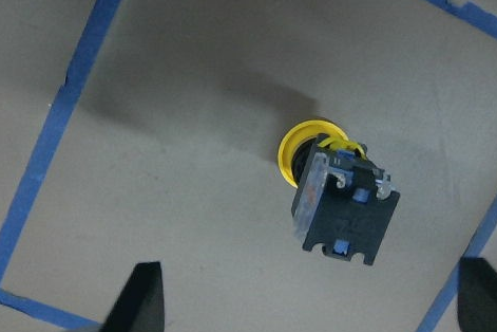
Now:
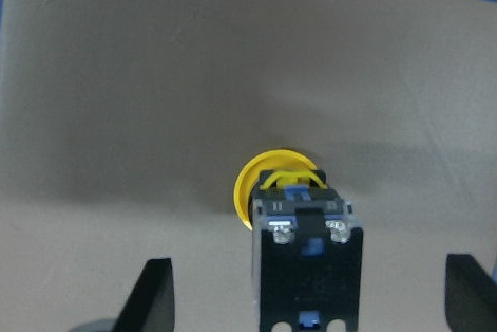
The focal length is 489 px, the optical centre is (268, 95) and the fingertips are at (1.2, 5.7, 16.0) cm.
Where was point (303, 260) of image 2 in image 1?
[352, 203]
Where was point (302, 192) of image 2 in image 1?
[350, 157]
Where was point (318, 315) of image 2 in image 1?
[348, 246]
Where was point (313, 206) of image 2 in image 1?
[366, 168]
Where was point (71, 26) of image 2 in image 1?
out of view
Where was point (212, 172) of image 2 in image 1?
[266, 125]
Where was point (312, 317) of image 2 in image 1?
[343, 247]
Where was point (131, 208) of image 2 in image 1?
[194, 134]
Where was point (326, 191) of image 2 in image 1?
[368, 161]
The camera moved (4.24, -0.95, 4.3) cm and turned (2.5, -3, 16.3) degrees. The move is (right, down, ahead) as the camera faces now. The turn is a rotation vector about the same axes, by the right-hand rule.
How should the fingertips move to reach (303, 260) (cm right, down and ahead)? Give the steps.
In image 1: (352, 203)
Lens distortion: small
With the camera's turn undone = (352, 203) rotated by (-2.5, 3, -16.3) degrees = (410, 194)
Parallax in x = 410 - 303 = 107 px
Pixels from centre = 410 - 268 = 142 px
Depth = (focal length * move right - pixels from centre * move ahead) / parallax = (489 * 4.24 - 142 * 4.3) / 107 = (2073.36 - 610.6) / 107 = 1462.76 / 107 = 13.7 cm
Right of the camera = (x - centre x) * depth / focal length = (303 - 268) * 13.7 / 489 = 1.0 cm
Down from the camera = (y - centre y) * depth / focal length = (260 - 95) * 13.7 / 489 = 4.6 cm
Offset = (right, down, depth) - fingertips = (1.0, 4.6, 13.7) - (1.2, 5.7, 16.0) = (-0.2, -1.1, -2.3) cm
Is that point where the fingertips would close? maybe
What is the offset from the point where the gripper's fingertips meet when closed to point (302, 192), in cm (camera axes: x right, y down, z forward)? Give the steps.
In image 1: (350, 157)
Lens distortion: small
With the camera's turn undone = (350, 157) rotated by (-2.5, 3, -16.3) degrees = (394, 150)
Parallax in x = 394 - 302 = 92 px
Pixels from centre = 394 - 268 = 126 px
Depth = (focal length * move right - pixels from centre * move ahead) / parallax = (489 * 4.24 - 126 * 4.3) / 92 = (2073.36 - 541.8) / 92 = 1531.56 / 92 = 16.6 cm
Right of the camera = (x - centre x) * depth / focal length = (302 - 268) * 16.6 / 489 = 1.2 cm
Down from the camera = (y - centre y) * depth / focal length = (192 - 95) * 16.6 / 489 = 3.3 cm
Offset = (right, down, depth) - fingertips = (1.2, 3.3, 16.6) - (1.2, 5.7, 16.0) = (0.0, -2.4, 0.6) cm
Is that point where the fingertips would close? no
